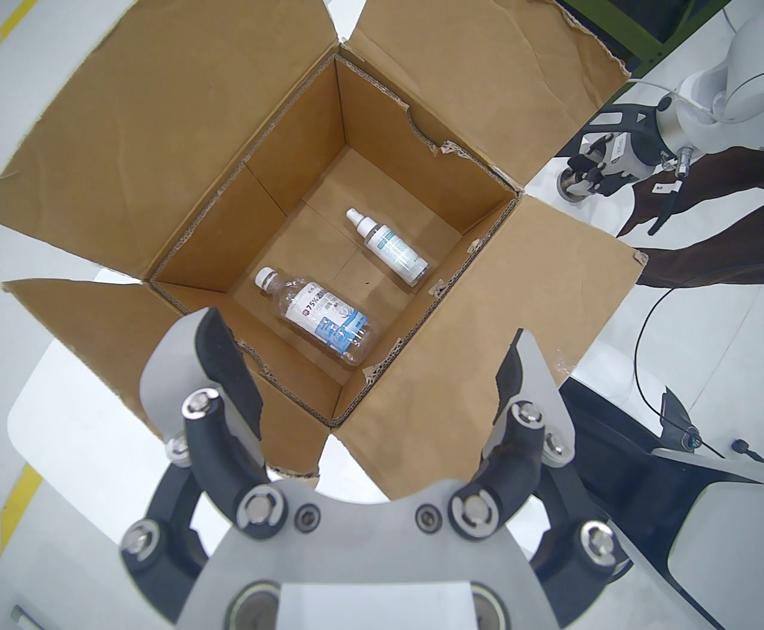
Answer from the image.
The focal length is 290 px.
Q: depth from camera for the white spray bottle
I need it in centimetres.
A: 39.0 cm
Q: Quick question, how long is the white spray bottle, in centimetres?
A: 14.2 cm
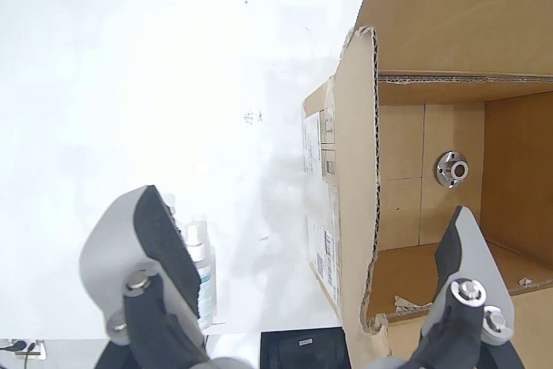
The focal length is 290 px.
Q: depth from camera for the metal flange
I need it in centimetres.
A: 44.5 cm
